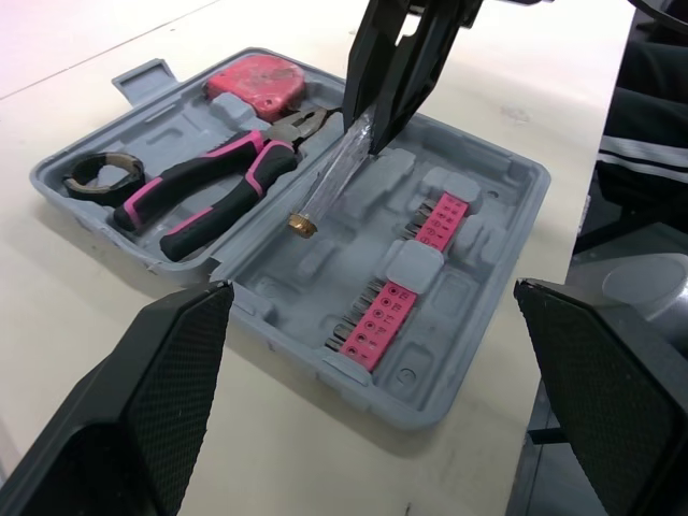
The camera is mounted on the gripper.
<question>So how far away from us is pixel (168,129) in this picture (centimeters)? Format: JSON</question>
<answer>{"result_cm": 28.4}</answer>
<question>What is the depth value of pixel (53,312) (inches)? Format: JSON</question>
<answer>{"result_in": 8.3}</answer>
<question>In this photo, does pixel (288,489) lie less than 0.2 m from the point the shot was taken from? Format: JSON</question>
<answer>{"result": true}</answer>
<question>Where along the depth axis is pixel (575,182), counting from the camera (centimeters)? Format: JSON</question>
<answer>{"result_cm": 28.7}</answer>
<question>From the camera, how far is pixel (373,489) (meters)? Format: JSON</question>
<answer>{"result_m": 0.168}</answer>
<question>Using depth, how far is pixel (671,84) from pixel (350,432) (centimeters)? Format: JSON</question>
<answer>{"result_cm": 89.0}</answer>
